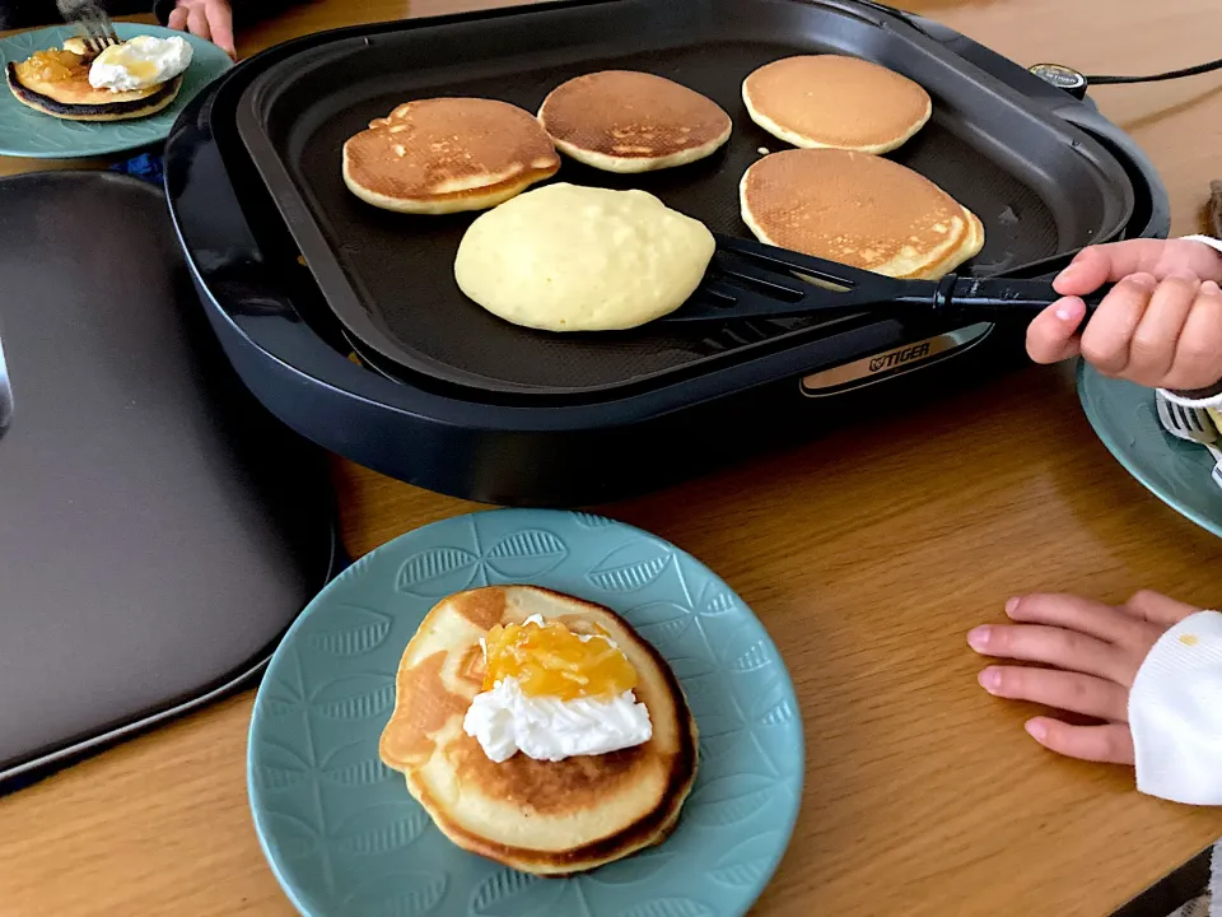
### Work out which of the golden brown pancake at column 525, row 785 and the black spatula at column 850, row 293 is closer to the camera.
golden brown pancake

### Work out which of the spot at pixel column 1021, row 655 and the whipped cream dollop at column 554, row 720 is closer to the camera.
whipped cream dollop at column 554, row 720

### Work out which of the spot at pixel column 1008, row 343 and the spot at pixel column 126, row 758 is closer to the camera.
spot at pixel column 126, row 758

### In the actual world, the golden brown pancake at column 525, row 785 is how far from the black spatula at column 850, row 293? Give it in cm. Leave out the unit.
25.0

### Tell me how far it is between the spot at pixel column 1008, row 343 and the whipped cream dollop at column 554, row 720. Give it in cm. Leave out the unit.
28.8

